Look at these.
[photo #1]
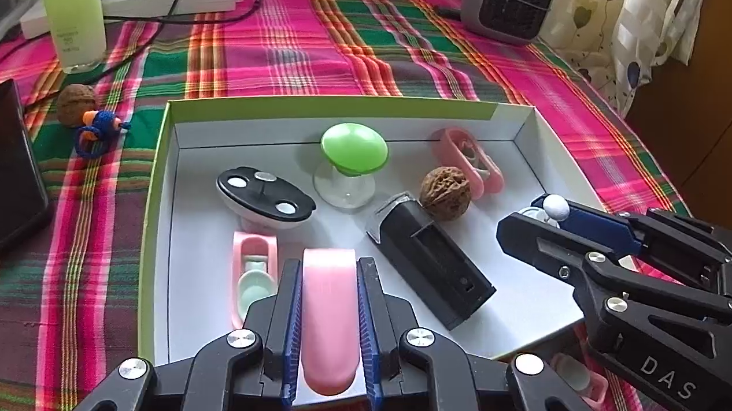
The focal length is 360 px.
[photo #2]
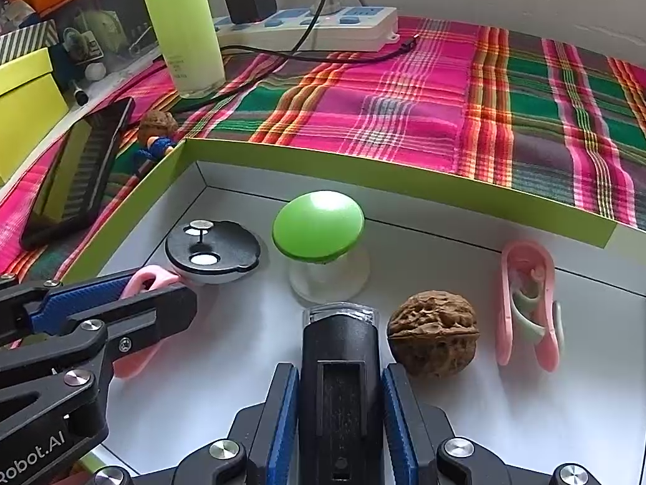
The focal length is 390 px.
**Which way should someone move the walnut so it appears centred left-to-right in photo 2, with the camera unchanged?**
Left.

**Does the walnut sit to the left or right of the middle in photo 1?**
Left.

